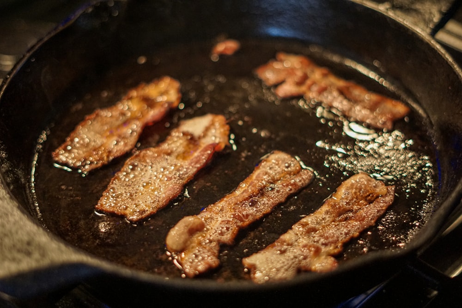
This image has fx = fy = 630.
### Camera distance of pixel (22, 217), in centimeters? Digits only.
31.7

### What distance is the fatty bacon piece at (330, 89) from the camera at, in centimeters? Digits only.
43.8

### From this vantage point, how far off is pixel (253, 63), in centimeters? Digits only.
46.8

### What distance separates pixel (100, 225) from the camera, in centimeters? Digits only.
36.2

### what depth is pixel (347, 217) at
In centimeters, please. Digits only.
36.2

### Distance from the fatty bacon piece at (330, 89) to pixel (22, 217), in centimeters? Digits only.
22.5

### Not the pixel distance, the real one: how far is pixel (100, 225) from pixel (347, 217), in centimeters? Digits only.
14.2

